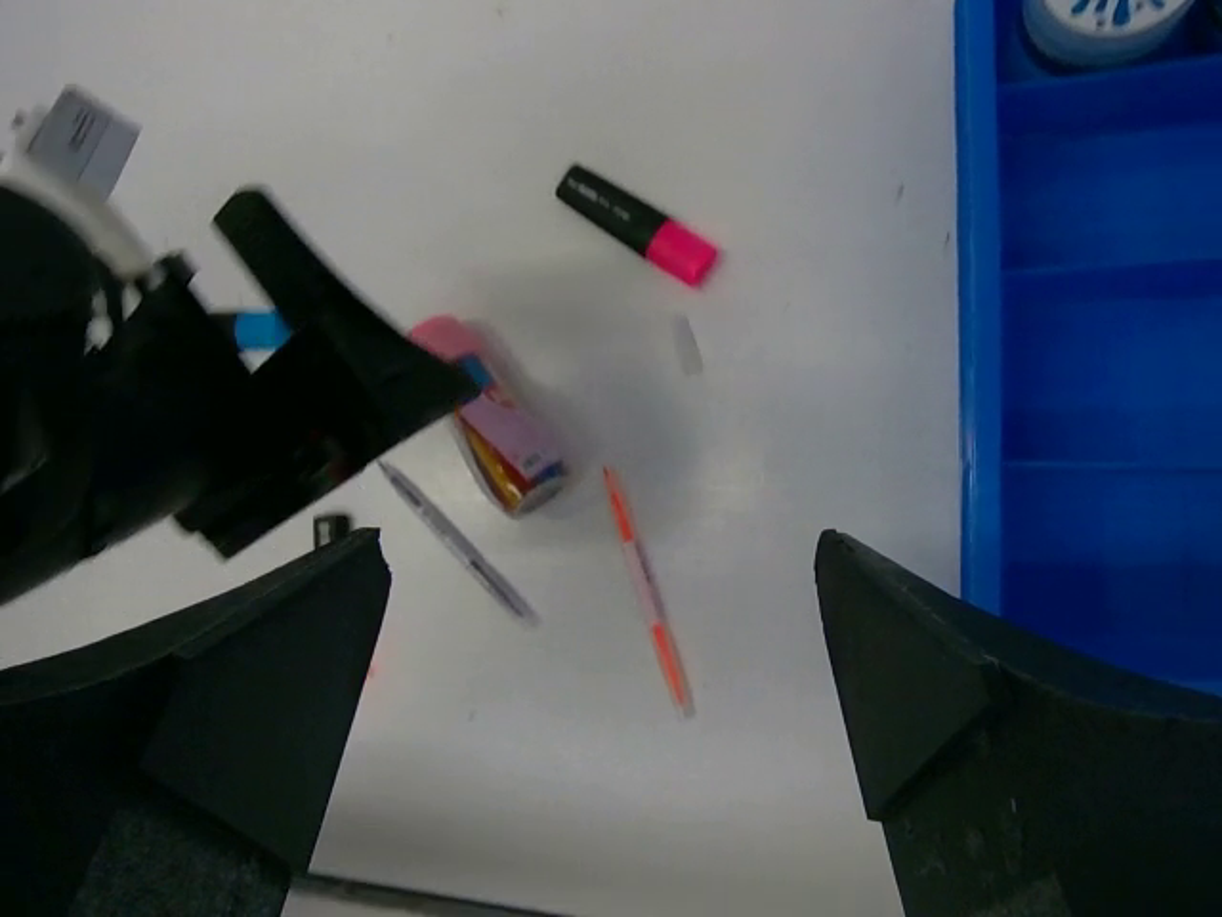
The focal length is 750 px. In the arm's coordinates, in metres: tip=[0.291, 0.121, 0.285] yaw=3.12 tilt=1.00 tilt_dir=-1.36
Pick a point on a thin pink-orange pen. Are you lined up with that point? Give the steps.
Thin pink-orange pen: at (638, 568)
Going straight down, the gripper lands at: (787, 530)
Error right in the picture: about -0.082 m
Error up in the picture: about -0.023 m
Picture right, in the arm's axes = (cos(yaw), sin(yaw)) = (cos(3.12), sin(3.12)) = (-1.000, 0.022)
Picture up, in the arm's axes = (-sin(yaw), cos(yaw)) = (-0.022, -1.000)
Move = error right * picture right + error up * picture up = -0.082 * (-1.000, 0.022) + (-0.023) * (-0.022, -1.000) = (0.083, 0.021) m
Target = tip + move = (0.291, 0.121) + (0.083, 0.021) = (0.374, 0.142) m
Length of the move = sqrt(0.083^2 + 0.021^2) = 0.086 m
Lined up (within 0.02 m)? 0.086 >= 0.02, so no
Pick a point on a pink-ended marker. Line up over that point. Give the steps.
Pink-ended marker: at (638, 224)
Going straight down, the gripper lands at: (787, 530)
Error right in the picture: about -0.077 m
Error up in the picture: about 0.169 m
Picture right, in the arm's axes = (cos(yaw), sin(yaw)) = (cos(3.12), sin(3.12)) = (-1.000, 0.022)
Picture up, in the arm's axes = (-sin(yaw), cos(yaw)) = (-0.022, -1.000)
Move = error right * picture right + error up * picture up = -0.077 * (-1.000, 0.022) + 0.169 * (-0.022, -1.000) = (0.073, -0.171) m
Target = tip + move = (0.291, 0.121) + (0.073, -0.171) = (0.364, -0.050) m
Length of the move = sqrt(0.073^2 + (-0.171)^2) = 0.186 m
Already lined up (within 0.02 m)? 0.186 >= 0.02, so no
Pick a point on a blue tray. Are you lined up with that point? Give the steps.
Blue tray: at (1089, 170)
Going straight down, the gripper lands at: (787, 530)
Error right in the picture: about 0.150 m
Error up in the picture: about 0.176 m
Picture right, in the arm's axes = (cos(yaw), sin(yaw)) = (cos(3.12), sin(3.12)) = (-1.000, 0.022)
Picture up, in the arm's axes = (-sin(yaw), cos(yaw)) = (-0.022, -1.000)
Move = error right * picture right + error up * picture up = 0.150 * (-1.000, 0.022) + 0.176 * (-0.022, -1.000) = (-0.154, -0.173) m
Target = tip + move = (0.291, 0.121) + (-0.154, -0.173) = (0.137, -0.052) m
Length of the move = sqrt((-0.154)^2 + (-0.173)^2) = 0.232 m
Lined up (within 0.02 m)? 0.232 >= 0.02, so no
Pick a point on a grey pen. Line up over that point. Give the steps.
Grey pen: at (489, 577)
Going straight down, the gripper lands at: (787, 530)
Error right in the picture: about -0.175 m
Error up in the picture: about -0.031 m
Picture right, in the arm's axes = (cos(yaw), sin(yaw)) = (cos(3.12), sin(3.12)) = (-1.000, 0.022)
Picture up, in the arm's axes = (-sin(yaw), cos(yaw)) = (-0.022, -1.000)
Move = error right * picture right + error up * picture up = -0.175 * (-1.000, 0.022) + (-0.031) * (-0.022, -1.000) = (0.176, 0.027) m
Target = tip + move = (0.291, 0.121) + (0.176, 0.027) = (0.467, 0.148) m
Length of the move = sqrt(0.176^2 + 0.027^2) = 0.178 m
Already lined up (within 0.02 m)? 0.178 >= 0.02, so no
